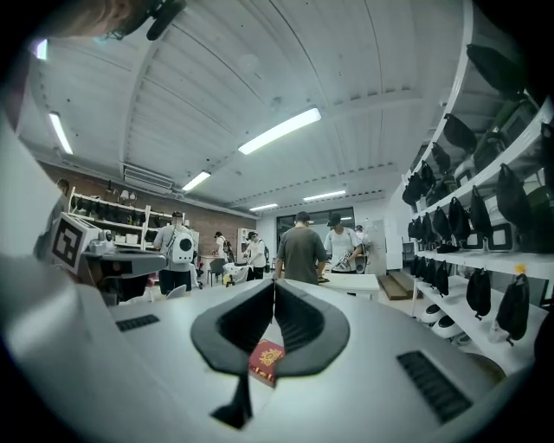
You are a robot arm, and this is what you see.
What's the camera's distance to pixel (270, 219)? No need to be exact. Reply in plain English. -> Its depth is about 561 cm.
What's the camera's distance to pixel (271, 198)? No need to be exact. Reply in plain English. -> Its depth is about 427 cm.
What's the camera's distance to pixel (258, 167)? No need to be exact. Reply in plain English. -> Its depth is about 282 cm.
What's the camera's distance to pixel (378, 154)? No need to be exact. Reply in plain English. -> Its depth is about 212 cm.
